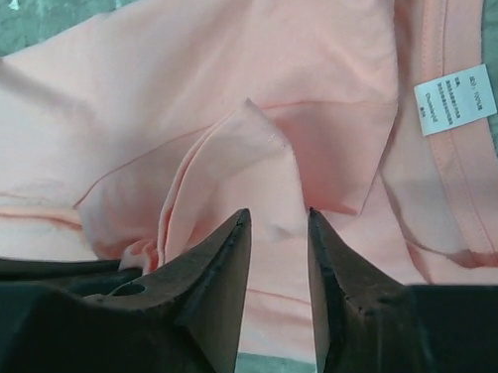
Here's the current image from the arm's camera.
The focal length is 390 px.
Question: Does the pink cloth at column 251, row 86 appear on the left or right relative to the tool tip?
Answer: left

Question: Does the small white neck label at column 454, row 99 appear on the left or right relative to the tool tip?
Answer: right

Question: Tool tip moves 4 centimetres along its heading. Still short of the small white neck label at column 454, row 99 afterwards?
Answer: yes

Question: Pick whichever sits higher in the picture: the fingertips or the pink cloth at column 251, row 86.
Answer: the pink cloth at column 251, row 86

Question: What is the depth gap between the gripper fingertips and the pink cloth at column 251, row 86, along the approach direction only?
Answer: 0.103 metres

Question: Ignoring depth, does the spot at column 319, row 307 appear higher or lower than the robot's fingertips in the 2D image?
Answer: lower

